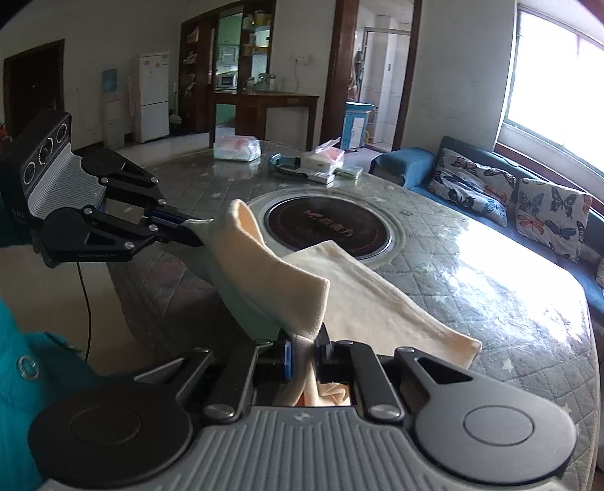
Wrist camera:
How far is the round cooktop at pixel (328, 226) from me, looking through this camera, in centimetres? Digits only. 52.6
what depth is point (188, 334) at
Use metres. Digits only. 0.295
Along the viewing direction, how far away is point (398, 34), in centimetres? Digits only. 300.0
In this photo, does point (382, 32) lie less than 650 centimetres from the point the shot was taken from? yep
